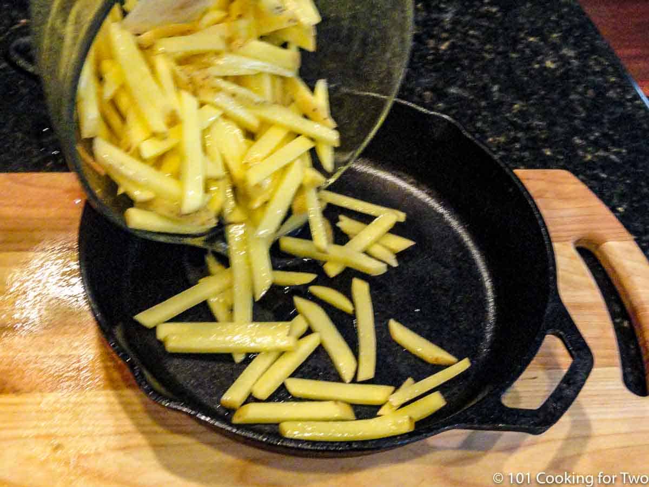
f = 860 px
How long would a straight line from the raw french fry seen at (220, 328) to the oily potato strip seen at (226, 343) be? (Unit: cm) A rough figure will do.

1 cm.

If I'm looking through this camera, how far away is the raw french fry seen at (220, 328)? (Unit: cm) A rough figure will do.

52 cm.

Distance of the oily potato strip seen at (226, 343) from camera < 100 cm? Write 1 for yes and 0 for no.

1

